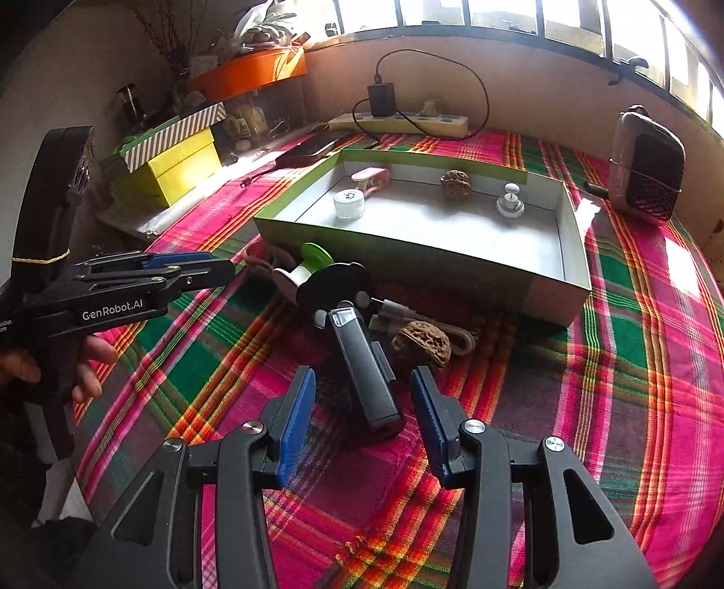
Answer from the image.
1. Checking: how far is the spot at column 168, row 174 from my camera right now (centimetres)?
35.7
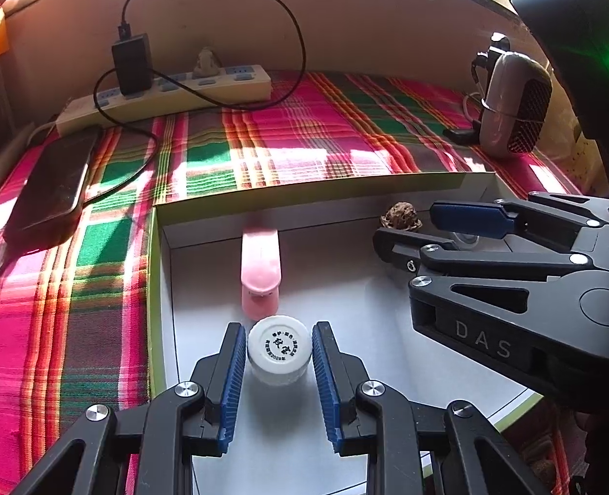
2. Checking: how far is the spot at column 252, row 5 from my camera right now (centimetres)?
30.9
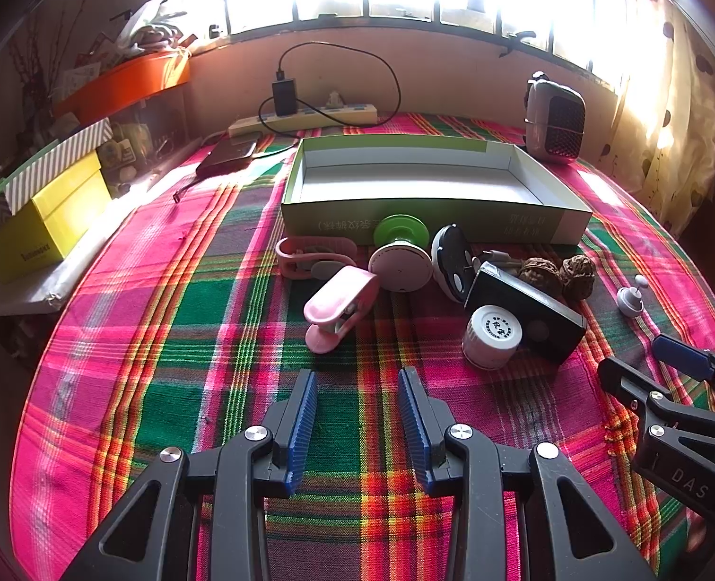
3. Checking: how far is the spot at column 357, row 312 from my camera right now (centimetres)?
14.3
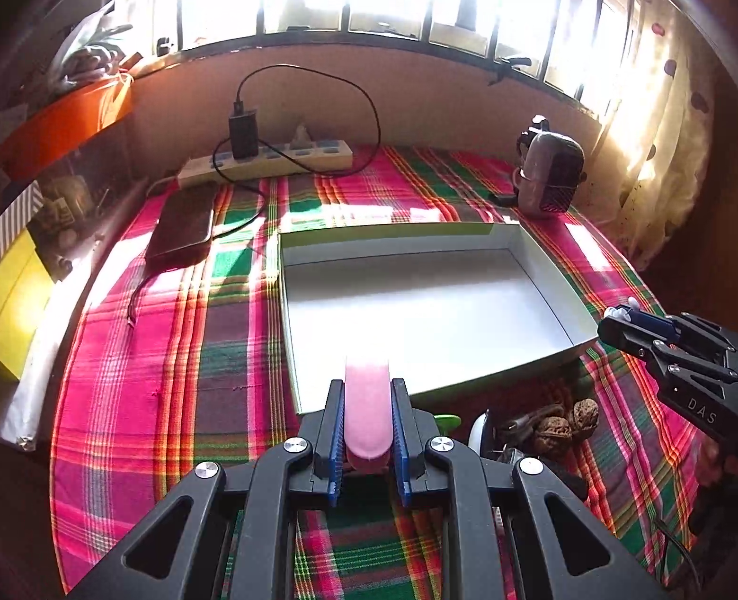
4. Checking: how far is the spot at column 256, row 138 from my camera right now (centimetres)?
34.6
